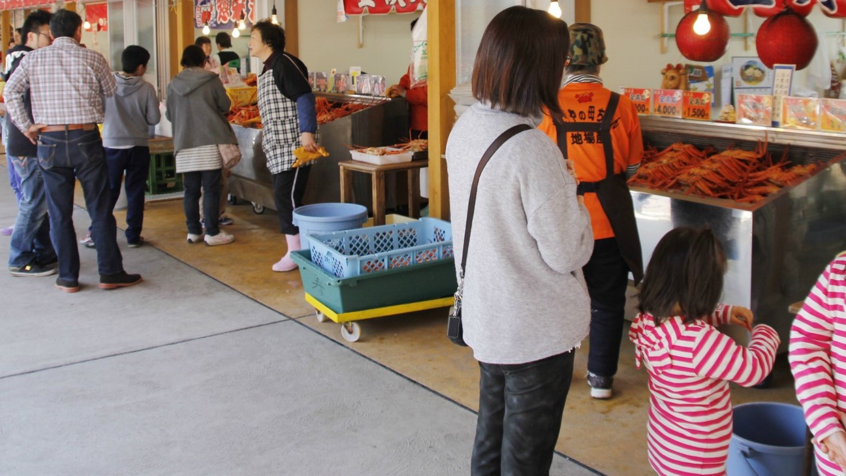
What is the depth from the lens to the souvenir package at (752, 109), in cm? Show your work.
Edge pixels: (735, 109), (772, 109)
Real size across the line of sight ≈ 23.5 cm
Size in the image = 772 − 735 = 37 px
Focal length ≈ 880 px
Depth = focal length × real size / size in the image = 880 × 23.5 / 37 = 558.9 cm
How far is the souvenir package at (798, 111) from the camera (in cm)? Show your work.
Edge pixels: (783, 113), (818, 113)
Real size across the line of sight ≈ 22.0 cm
Size in the image = 818 − 783 = 35 px
Depth = focal length × real size / size in the image = 880 × 22.0 / 35 = 553.1 cm
